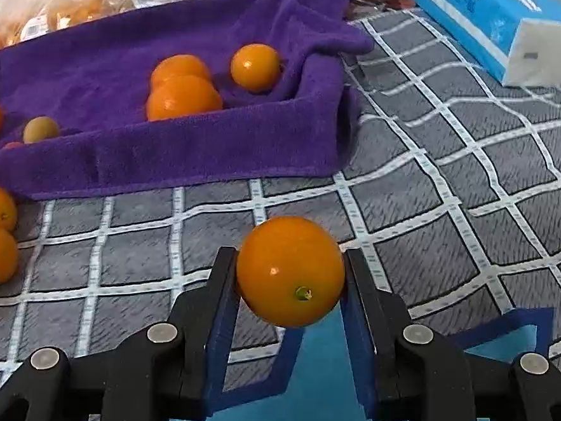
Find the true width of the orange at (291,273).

30 mm

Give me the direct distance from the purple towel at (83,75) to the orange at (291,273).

305 mm

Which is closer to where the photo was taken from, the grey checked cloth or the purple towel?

the grey checked cloth

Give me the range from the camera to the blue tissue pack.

213 mm

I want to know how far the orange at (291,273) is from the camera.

98 mm

